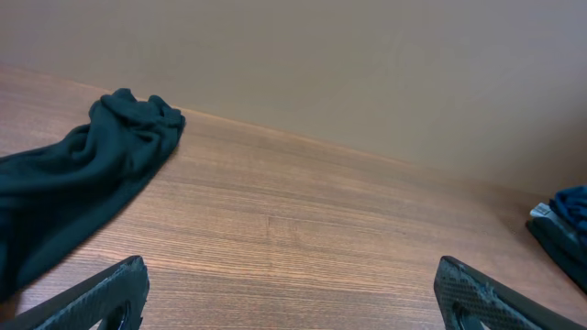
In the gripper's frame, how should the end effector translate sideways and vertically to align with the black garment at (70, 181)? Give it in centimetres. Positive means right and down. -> -21, 6
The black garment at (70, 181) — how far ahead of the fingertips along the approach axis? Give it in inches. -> 7
